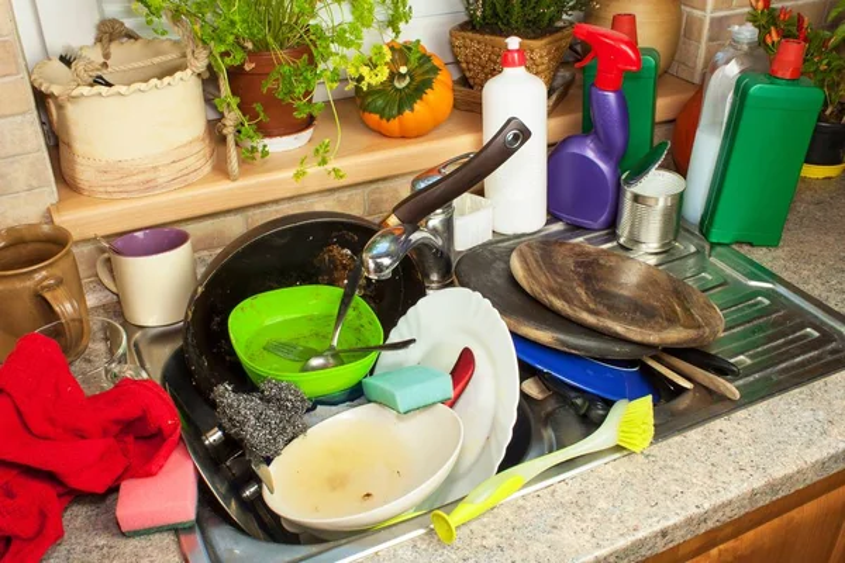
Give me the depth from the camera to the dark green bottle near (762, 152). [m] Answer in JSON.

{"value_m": 1.526}

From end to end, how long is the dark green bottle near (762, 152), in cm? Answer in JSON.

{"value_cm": 24.5}

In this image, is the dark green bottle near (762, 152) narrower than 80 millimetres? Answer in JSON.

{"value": false}

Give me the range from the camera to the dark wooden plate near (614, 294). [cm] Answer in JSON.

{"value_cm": 144.5}

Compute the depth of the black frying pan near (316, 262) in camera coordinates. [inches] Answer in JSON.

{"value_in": 57.9}

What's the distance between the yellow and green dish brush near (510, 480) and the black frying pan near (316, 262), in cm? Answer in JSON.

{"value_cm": 38.2}

